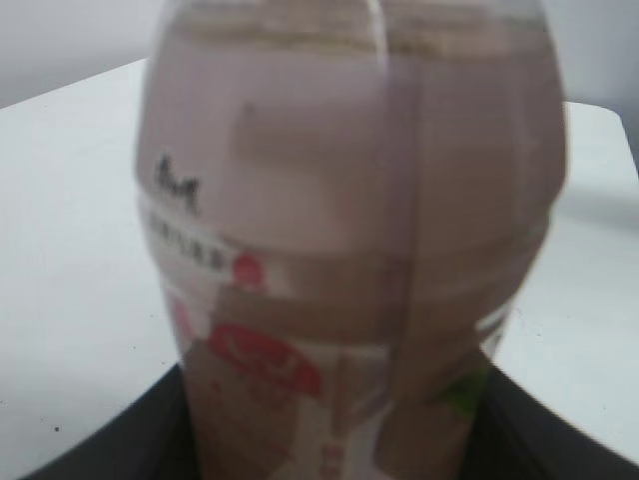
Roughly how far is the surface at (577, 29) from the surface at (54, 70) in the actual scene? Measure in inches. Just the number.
18.1
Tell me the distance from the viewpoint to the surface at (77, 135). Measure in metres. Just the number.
0.351
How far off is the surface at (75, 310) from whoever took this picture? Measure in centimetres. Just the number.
22.6
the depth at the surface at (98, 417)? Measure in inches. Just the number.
7.2
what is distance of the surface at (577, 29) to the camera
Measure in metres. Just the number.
0.395
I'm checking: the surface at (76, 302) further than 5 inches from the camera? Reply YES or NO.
YES
